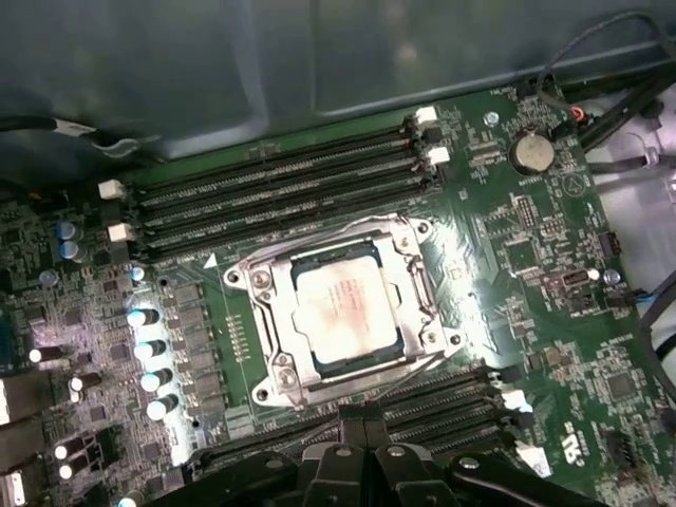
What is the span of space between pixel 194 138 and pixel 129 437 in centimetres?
14.0

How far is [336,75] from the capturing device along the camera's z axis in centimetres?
17.2

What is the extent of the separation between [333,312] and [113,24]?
0.433 feet

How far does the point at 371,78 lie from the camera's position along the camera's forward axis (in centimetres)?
18.2

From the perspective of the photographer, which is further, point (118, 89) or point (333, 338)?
point (333, 338)

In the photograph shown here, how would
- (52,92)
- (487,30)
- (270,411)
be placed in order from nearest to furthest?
(52,92)
(487,30)
(270,411)

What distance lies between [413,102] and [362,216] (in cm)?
6.5

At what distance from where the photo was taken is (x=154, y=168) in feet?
0.66

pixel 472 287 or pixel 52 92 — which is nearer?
pixel 52 92

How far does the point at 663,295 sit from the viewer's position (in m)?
0.18

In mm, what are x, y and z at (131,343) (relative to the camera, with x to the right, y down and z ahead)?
(-93, 39, 190)

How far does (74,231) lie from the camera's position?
187 millimetres

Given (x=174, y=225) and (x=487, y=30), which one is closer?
(x=487, y=30)

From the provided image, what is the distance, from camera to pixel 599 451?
199 millimetres

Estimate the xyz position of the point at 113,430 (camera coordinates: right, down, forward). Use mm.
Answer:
(-99, 77, 185)

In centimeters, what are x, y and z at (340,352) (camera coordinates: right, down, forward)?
(0.2, 4.2, 18.9)

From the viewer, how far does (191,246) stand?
19.6cm

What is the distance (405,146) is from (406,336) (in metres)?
0.09

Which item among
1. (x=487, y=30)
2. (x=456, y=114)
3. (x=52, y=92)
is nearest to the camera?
(x=52, y=92)

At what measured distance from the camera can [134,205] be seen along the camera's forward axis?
18.7 cm

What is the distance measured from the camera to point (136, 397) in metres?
0.19

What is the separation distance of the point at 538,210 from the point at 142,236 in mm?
192

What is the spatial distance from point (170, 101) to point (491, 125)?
0.508ft
